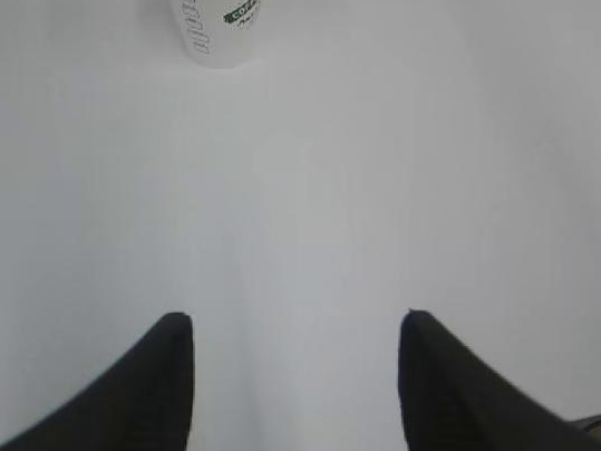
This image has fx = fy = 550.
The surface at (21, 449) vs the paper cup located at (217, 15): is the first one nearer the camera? yes
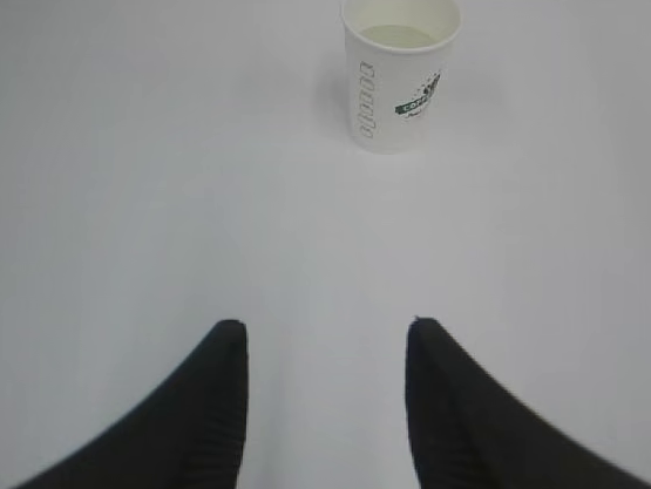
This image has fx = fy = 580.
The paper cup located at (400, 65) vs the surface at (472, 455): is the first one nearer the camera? no
